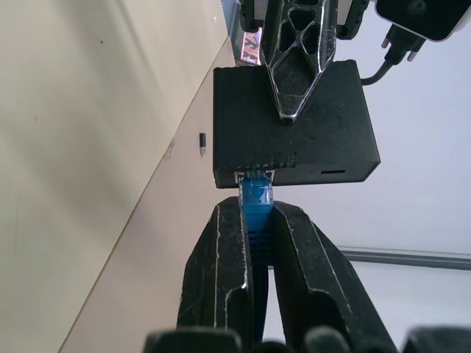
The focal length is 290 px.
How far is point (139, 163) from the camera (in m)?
0.314
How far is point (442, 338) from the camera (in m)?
0.047
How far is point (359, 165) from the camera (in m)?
0.108
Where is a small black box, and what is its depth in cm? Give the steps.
Pixel: (329, 145)
Edges: (213, 127), (369, 120)
Span in the image = √((369 - 213)² + (127 - 120)²) = 156 px
Real span ≈ 5.9 cm
Depth = focal length × real span / span in the image = 290 × 5.9 / 156 = 11.0 cm
